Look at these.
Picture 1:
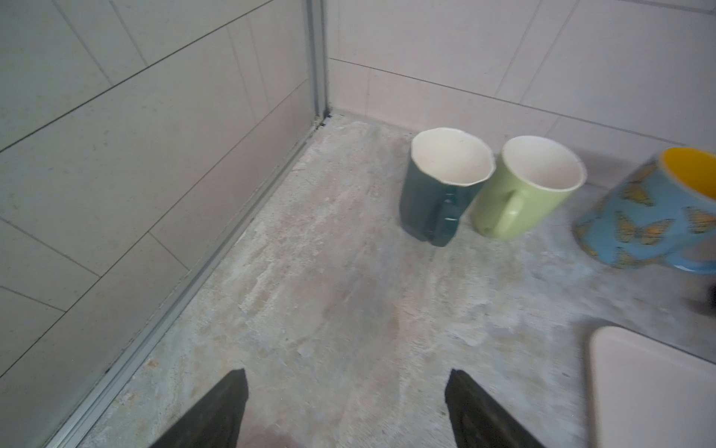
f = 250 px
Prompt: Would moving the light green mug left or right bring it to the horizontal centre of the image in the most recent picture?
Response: left

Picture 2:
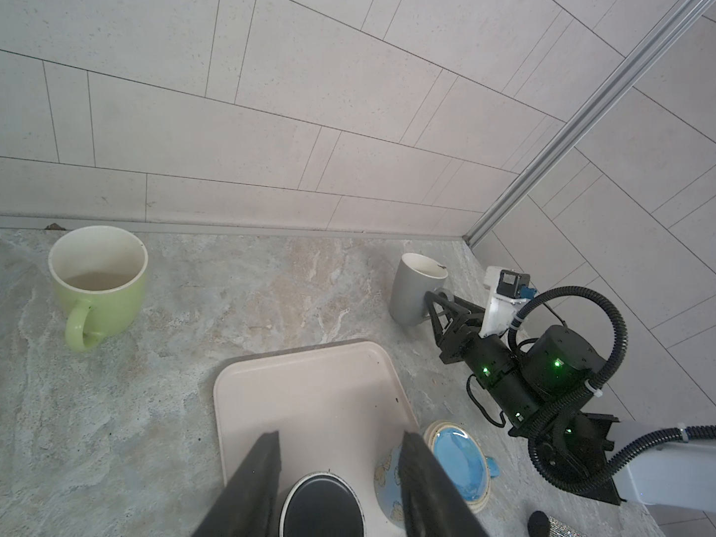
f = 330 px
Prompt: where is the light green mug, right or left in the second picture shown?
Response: left

